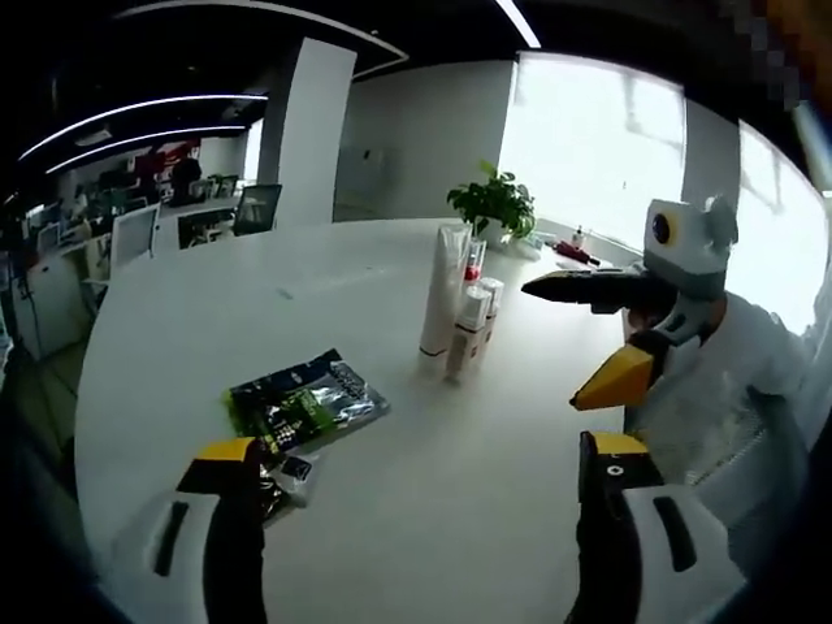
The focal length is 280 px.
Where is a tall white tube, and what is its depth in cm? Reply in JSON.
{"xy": [445, 289], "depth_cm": 29.0}
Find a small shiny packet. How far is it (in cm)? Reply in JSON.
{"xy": [293, 475], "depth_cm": 18.6}
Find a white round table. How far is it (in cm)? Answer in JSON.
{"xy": [234, 298], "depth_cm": 43.5}
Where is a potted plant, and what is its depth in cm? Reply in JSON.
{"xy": [495, 202], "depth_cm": 101.0}
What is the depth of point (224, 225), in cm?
206.9
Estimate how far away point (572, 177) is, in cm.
200.6
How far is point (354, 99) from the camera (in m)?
3.12
